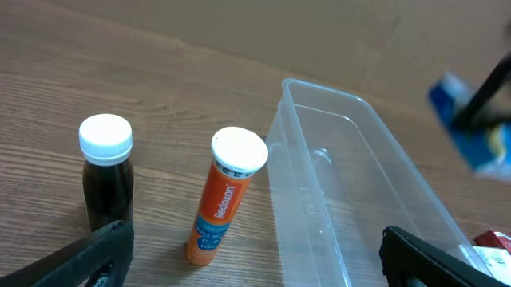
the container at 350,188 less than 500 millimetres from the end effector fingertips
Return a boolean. true
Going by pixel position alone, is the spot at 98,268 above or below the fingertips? below
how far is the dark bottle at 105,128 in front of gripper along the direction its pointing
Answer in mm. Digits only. 75
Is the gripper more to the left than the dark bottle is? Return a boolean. false
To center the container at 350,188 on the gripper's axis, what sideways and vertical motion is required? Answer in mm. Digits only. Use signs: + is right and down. (131, 144)
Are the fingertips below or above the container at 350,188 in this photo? below
